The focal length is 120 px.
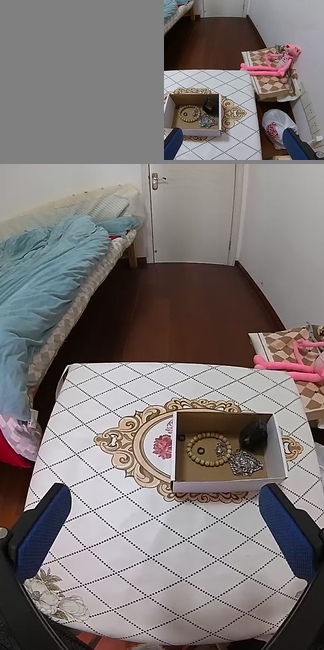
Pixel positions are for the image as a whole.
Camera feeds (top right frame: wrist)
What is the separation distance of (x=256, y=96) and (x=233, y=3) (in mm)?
2053

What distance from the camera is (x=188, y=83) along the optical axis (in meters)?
0.467

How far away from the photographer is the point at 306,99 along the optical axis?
0.714 metres

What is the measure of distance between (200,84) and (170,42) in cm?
143.9

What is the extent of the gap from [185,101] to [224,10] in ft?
7.572

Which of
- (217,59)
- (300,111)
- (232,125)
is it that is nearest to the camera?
(232,125)

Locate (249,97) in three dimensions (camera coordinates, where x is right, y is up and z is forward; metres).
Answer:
(0.023, -0.067, 0.464)

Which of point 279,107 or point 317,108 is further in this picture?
point 279,107

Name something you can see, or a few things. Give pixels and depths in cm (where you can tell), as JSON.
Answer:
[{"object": "open cardboard box", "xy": [166, 111], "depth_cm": 30.7}, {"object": "wooden bead bracelet", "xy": [189, 113]}, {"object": "silver chain", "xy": [207, 121]}, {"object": "checked cushion", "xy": [272, 83], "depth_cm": 84.1}, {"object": "white plastic bag", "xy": [277, 128], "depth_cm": 66.0}, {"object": "pink plush toy", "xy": [283, 62], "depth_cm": 83.4}]

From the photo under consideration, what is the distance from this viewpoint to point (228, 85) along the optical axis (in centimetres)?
49.1

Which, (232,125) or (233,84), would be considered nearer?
(232,125)

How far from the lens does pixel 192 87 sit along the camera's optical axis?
1.501 feet

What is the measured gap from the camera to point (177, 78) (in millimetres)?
477

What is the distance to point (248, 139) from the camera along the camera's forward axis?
0.354 meters

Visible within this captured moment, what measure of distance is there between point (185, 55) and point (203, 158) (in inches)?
49.41

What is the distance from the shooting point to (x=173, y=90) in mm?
434

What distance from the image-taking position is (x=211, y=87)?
47.1 centimetres

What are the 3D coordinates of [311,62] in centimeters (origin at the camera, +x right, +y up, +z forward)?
(42.3, 12.1, 66.4)
